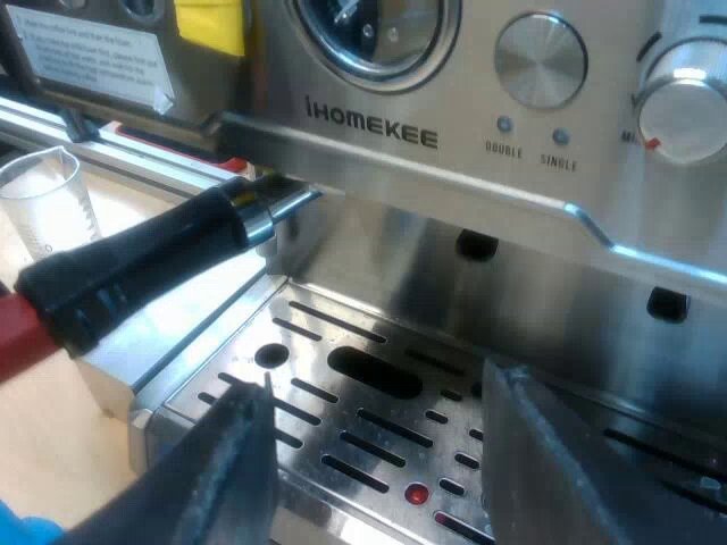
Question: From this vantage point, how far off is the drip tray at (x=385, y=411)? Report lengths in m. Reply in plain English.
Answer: In this image, the depth of the drip tray at (x=385, y=411) is roughly 0.348 m.

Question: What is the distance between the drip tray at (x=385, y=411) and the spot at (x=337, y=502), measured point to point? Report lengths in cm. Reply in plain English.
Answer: The drip tray at (x=385, y=411) and the spot at (x=337, y=502) are 5.4 cm apart.

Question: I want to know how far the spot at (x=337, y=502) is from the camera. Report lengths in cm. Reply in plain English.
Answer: From the lens, the spot at (x=337, y=502) is about 31.2 cm away.

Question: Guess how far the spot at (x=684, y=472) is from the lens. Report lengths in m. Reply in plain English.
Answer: The distance between the lens and the spot at (x=684, y=472) is 0.309 m.

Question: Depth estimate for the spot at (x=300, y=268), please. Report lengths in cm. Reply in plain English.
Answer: The z-distance from the camera to the spot at (x=300, y=268) is 41.6 cm.

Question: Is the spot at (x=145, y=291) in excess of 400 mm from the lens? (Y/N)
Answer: N

